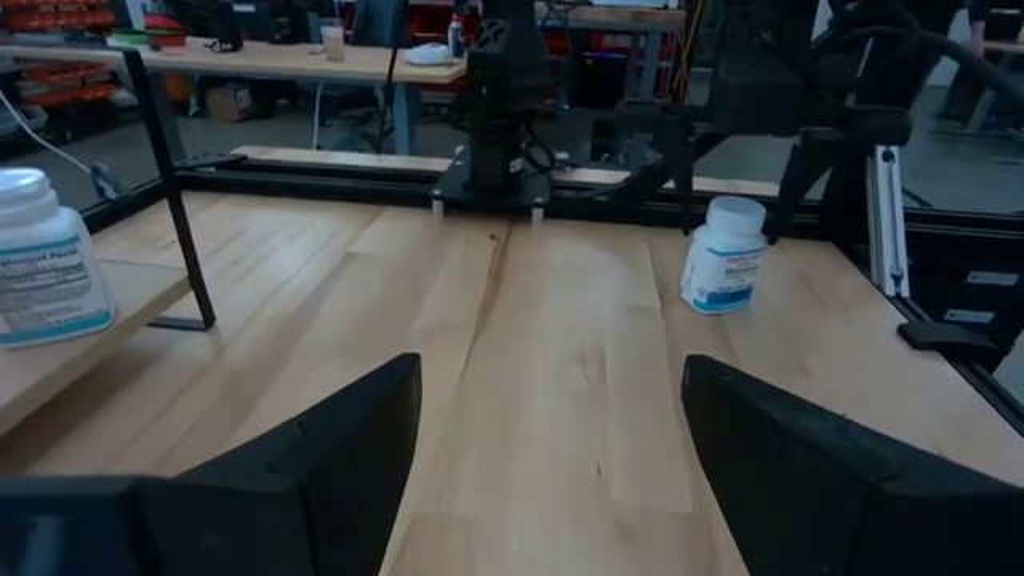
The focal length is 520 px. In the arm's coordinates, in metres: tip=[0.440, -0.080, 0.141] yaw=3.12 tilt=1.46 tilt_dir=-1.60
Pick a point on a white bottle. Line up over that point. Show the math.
White bottle: pixel (55, 301)
Spot straight below the gripper: below the image
Offset right in the image ≈ -0.243 m
Offset up in the image ≈ 0.146 m
Image right, in the arm's axes = (cos(yaw), sin(yaw)) = (cos(3.12), sin(3.12)) = (-1.000, 0.022)
Image up, in the arm's axes = (-sin(yaw), cos(yaw)) = (-0.022, -1.000)
Move = offset right × image right + offset up × image up = -0.243 × (-1.000, 0.022) + 0.146 × (-0.022, -1.000) = (0.240, -0.151) m
Target = tip + move = (0.440, -0.080) + (0.240, -0.151) = (0.680, -0.231) m
Length of the move = √(0.240² + (-0.151)²) = 0.284 m
Lined up to begin with (within 0.02 m)? 0.284 ≥ 0.02, so no
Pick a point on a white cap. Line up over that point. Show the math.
White cap: pixel (738, 215)
Spot straight below the gripper: below the image
Offset right in the image ≈ 0.154 m
Offset up in the image ≈ 0.270 m
Image right, in the arm's axes = (cos(yaw), sin(yaw)) = (cos(3.12), sin(3.12)) = (-1.000, 0.022)
Image up, in the arm's axes = (-sin(yaw), cos(yaw)) = (-0.022, -1.000)
Move = offset right × image right + offset up × image up = 0.154 × (-1.000, 0.022) + 0.270 × (-0.022, -1.000) = (-0.160, -0.267) m
Target = tip + move = (0.440, -0.080) + (-0.160, -0.267) = (0.280, -0.347) m
Length of the move = √((-0.160)² + (-0.267)²) = 0.311 m
Lined up to begin with (within 0.02 m)? 0.311 ≥ 0.02, so no
